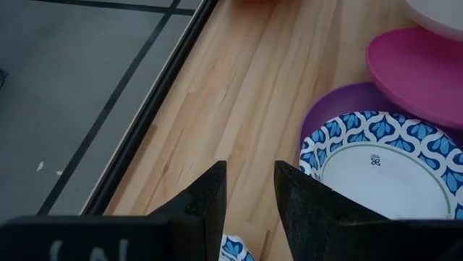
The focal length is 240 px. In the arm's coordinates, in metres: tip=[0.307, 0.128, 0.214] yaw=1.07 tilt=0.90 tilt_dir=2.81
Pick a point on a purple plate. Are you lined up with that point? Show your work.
Purple plate: pixel (357, 97)
Spot straight below the gripper: (279, 235)
Gap right in the picture ≈ 0.130 m
Gap up in the picture ≈ 0.173 m
Picture right, in the arm's axes = (cos(yaw), sin(yaw)) = (cos(1.07), sin(1.07)) = (0.480, 0.877)
Picture up, in the arm's axes = (-sin(yaw), cos(yaw)) = (-0.877, 0.480)
Move = gap right × picture right + gap up × picture up = 0.130 × (0.480, 0.877) + 0.173 × (-0.877, 0.480) = (-0.089, 0.197) m
Goal = tip + move = (0.307, 0.128) + (-0.089, 0.197) = (0.218, 0.325) m
Distance to move = √((-0.089)² + 0.197²) = 0.216 m
Lined up (within 0.02 m)? 0.216 ≥ 0.02, so no
